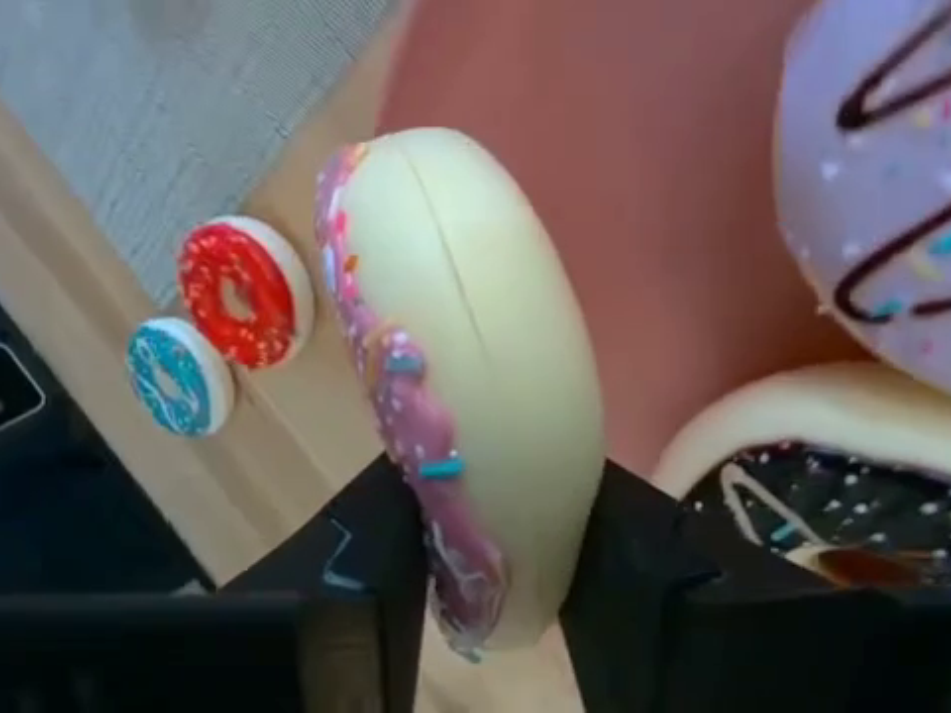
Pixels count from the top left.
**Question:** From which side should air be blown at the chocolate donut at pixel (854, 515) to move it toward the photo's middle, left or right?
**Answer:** right

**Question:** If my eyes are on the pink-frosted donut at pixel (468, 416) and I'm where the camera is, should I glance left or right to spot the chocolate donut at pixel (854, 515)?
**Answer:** right

